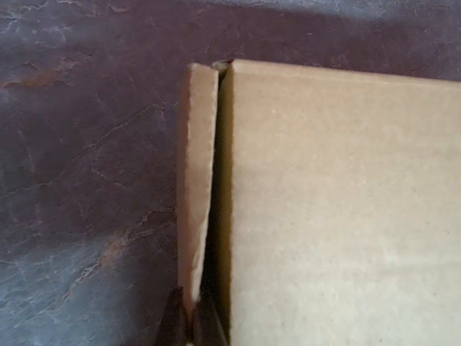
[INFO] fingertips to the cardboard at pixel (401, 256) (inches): 3
